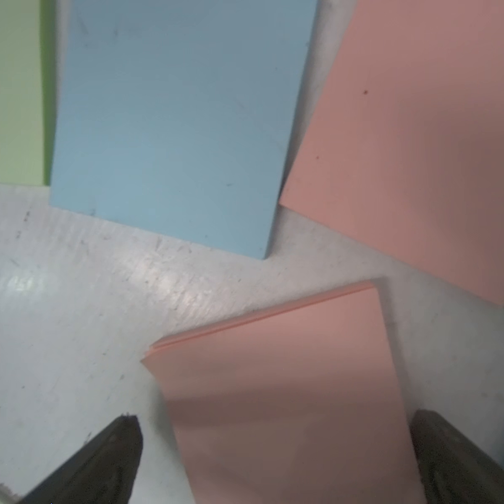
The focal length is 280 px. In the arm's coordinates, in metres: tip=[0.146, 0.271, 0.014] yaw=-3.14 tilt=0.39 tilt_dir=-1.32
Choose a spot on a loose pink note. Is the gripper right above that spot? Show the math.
Loose pink note: at (282, 393)
Spot straight below the gripper: (264, 422)
Gap right in the picture ≈ 0.006 m
Gap up in the picture ≈ 0.010 m
Picture right, in the arm's axes = (cos(yaw), sin(yaw)) = (cos(-3.14), sin(-3.14)) = (-1.000, -0.002)
Picture up, in the arm's axes = (-sin(yaw), cos(yaw)) = (0.002, -1.000)
Move = gap right · picture right + gap up · picture up = 0.006 · (-1.000, -0.002) + 0.010 · (0.002, -1.000) = (-0.006, -0.010) m
Goal = tip + move = (0.146, 0.271) + (-0.006, -0.010) = (0.140, 0.261) m
Distance to move = √((-0.006)² + (-0.010)²) = 0.012 m
Lined up (within 0.02 m)? 0.012 < 0.02, so yes
